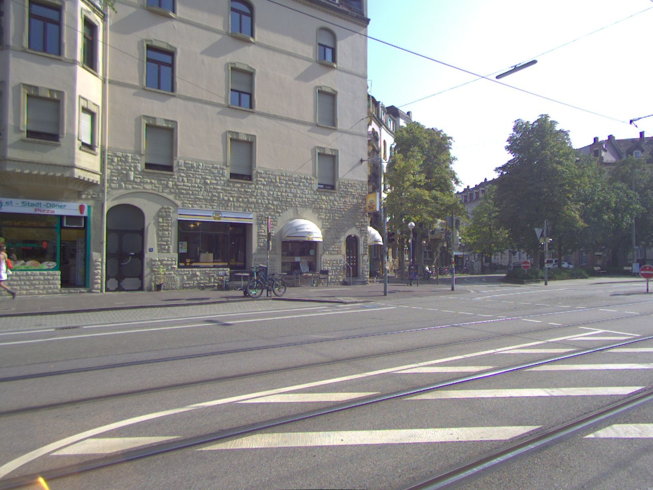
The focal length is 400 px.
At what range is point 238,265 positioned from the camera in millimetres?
20526

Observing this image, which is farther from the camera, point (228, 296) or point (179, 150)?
point (179, 150)

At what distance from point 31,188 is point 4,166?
124 centimetres

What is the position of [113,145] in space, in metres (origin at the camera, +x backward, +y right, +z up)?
(-16.90, -8.92, 3.99)

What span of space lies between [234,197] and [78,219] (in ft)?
21.7

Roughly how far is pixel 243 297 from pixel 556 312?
34.4 feet

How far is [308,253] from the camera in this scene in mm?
22303

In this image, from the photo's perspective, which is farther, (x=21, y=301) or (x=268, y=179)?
(x=268, y=179)

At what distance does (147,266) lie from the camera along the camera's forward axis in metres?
17.4

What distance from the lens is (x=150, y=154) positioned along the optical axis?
1787 centimetres

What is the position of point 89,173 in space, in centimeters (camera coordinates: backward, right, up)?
(-1610, -947, 273)

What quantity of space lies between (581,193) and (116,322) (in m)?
37.8

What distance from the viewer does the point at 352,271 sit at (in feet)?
77.9

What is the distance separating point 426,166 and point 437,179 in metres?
2.58

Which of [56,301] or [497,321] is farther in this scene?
[56,301]

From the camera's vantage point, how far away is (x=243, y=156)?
2028 centimetres

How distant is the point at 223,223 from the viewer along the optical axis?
2027 centimetres

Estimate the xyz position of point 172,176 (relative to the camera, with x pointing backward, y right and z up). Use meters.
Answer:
(-18.12, -6.91, 2.95)

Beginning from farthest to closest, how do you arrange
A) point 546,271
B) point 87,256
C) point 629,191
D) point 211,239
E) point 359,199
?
point 629,191, point 546,271, point 211,239, point 359,199, point 87,256

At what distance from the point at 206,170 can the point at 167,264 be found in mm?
4590

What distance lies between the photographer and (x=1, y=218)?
1760 centimetres

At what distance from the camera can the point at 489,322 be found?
355 inches

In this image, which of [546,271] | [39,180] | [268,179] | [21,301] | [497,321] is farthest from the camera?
[546,271]
